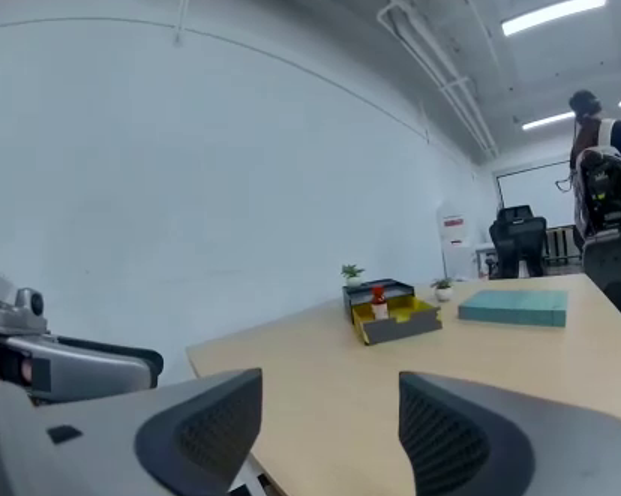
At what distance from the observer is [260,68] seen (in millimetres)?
1070

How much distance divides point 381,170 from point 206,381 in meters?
1.791

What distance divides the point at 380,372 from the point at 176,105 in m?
1.140

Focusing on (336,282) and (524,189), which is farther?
(524,189)

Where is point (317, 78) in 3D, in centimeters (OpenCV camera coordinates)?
(3.1, -115.8, 135.0)

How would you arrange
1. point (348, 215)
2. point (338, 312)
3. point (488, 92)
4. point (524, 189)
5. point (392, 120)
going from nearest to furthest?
point (338, 312), point (348, 215), point (392, 120), point (524, 189), point (488, 92)

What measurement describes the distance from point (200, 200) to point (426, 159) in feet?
8.073

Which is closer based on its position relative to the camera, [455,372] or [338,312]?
[455,372]

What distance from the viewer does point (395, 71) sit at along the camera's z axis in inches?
91.52

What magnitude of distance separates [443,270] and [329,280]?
1.662 meters

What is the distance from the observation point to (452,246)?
2.148 meters

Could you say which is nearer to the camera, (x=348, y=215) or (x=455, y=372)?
(x=455, y=372)

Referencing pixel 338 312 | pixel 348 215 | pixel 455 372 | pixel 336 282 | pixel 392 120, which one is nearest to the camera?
pixel 455 372

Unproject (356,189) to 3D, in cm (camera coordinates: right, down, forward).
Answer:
(28.8, -37.5, 139.8)

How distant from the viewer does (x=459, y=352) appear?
0.348 m

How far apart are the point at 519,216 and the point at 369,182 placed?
1.513 m

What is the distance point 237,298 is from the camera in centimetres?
84.2

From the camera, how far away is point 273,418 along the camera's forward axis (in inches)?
10.86

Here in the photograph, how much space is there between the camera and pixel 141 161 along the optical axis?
692 millimetres

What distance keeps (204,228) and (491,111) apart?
606.7cm

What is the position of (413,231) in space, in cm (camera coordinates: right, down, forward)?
(88.0, -14.9, 182.1)

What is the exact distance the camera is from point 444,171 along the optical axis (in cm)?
271.5

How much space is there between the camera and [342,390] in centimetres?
32.4
